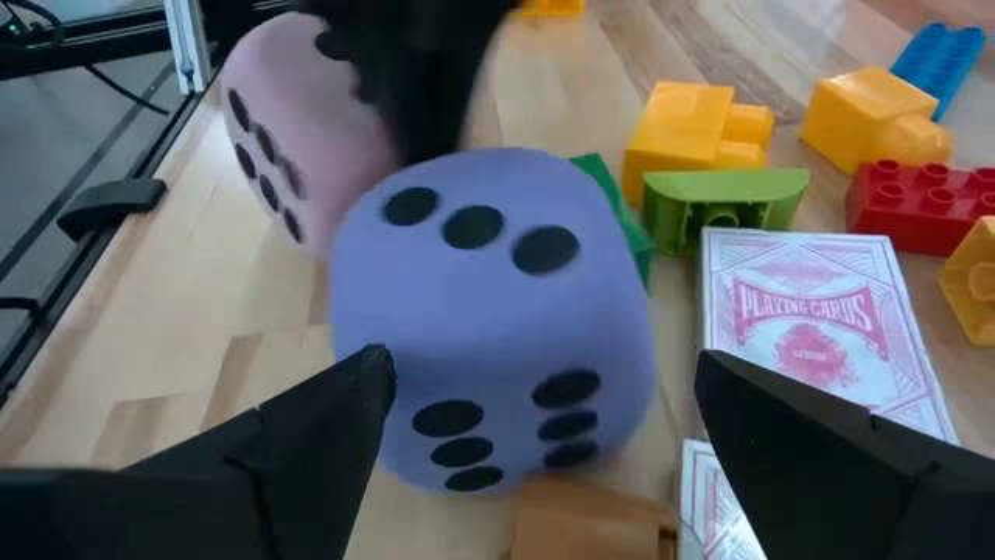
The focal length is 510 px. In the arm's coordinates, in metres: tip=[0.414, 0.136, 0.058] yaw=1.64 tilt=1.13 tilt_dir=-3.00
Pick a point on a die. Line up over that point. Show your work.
Die: pixel (485, 277)
Where the gripper would land: (549, 385)
Error right in the image ≈ -0.013 m
Error up in the image ≈ 0.020 m
Image right, in the arm's axes = (cos(yaw), sin(yaw)) = (cos(1.64), sin(1.64)) = (-0.069, 0.998)
Image up, in the arm's axes = (-sin(yaw), cos(yaw)) = (-0.998, -0.069)
Move = error right × image right + error up × image up = -0.013 × (-0.069, 0.998) + 0.020 × (-0.998, -0.069) = (-0.019, -0.014) m
Target = tip + move = (0.414, 0.136) + (-0.019, -0.014) = (0.395, 0.122) m
Length of the move = √((-0.019)² + (-0.014)²) = 0.024 m
Lined up before the move (within 0.02 m)? 0.024 ≥ 0.02, so no
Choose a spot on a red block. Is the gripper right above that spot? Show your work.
Red block: pixel (913, 203)
Where the gripper would land: (549, 385)
Error right in the image ≈ 0.145 m
Error up in the image ≈ 0.096 m
Image right, in the arm's axes = (cos(yaw), sin(yaw)) = (cos(1.64), sin(1.64)) = (-0.069, 0.998)
Image up, in the arm's axes = (-sin(yaw), cos(yaw)) = (-0.998, -0.069)
Move = error right × image right + error up × image up = 0.145 × (-0.069, 0.998) + 0.096 × (-0.998, -0.069) = (-0.106, 0.138) m
Target = tip + move = (0.414, 0.136) + (-0.106, 0.138) = (0.308, 0.274) m
Length of the move = √((-0.106)² + 0.138²) = 0.174 m
Lined up (within 0.02 m)? 0.174 ≥ 0.02, so no
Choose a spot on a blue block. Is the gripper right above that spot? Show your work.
Blue block: pixel (938, 59)
Where the gripper would land: (549, 385)
Error right in the image ≈ 0.219 m
Error up in the image ≈ 0.210 m
Image right, in the arm's axes = (cos(yaw), sin(yaw)) = (cos(1.64), sin(1.64)) = (-0.069, 0.998)
Image up, in the arm's axes = (-sin(yaw), cos(yaw)) = (-0.998, -0.069)
Move = error right × image right + error up × image up = 0.219 × (-0.069, 0.998) + 0.210 × (-0.998, -0.069) = (-0.225, 0.204) m
Target = tip + move = (0.414, 0.136) + (-0.225, 0.204) = (0.189, 0.340) m
Length of the move = √((-0.225)² + 0.204²) = 0.304 m
Lined up (within 0.02 m)? 0.304 ≥ 0.02, so no
